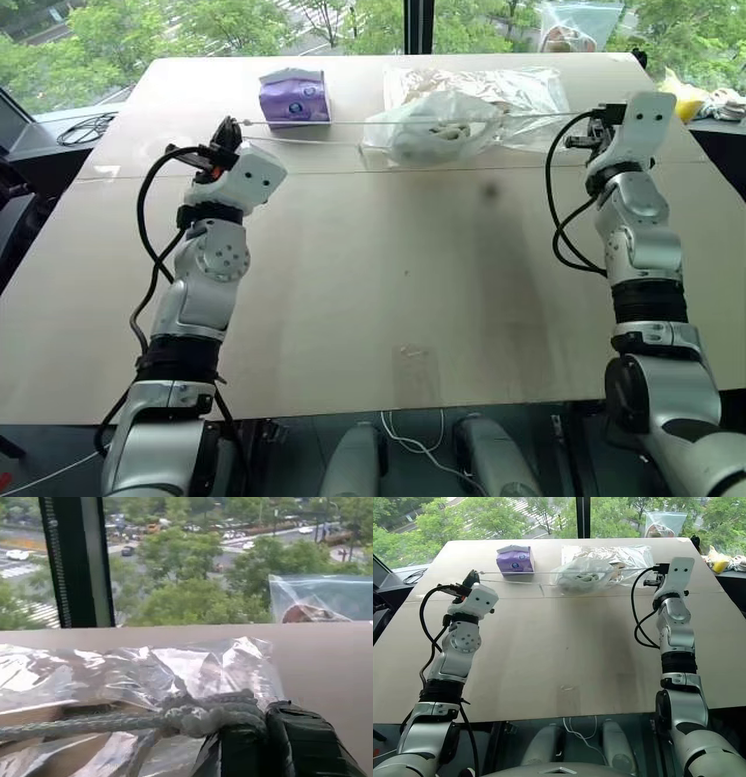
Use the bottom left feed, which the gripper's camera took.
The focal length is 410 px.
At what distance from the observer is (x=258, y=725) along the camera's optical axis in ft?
0.271

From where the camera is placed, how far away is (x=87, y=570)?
33.69 inches

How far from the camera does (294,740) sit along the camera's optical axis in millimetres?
72

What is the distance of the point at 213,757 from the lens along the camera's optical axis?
7.2 cm

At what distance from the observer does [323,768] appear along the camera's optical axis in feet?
0.211

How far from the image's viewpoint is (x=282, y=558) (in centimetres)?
96.3

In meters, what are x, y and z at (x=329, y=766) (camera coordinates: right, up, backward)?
(0.024, -0.022, -0.065)

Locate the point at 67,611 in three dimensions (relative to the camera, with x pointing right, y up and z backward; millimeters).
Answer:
(-249, 52, -892)

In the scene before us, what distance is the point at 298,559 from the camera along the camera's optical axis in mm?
964

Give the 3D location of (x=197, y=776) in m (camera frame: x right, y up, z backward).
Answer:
(0.002, -0.025, -0.071)

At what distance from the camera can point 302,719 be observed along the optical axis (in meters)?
0.082

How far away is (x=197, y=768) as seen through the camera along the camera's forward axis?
7.4 cm
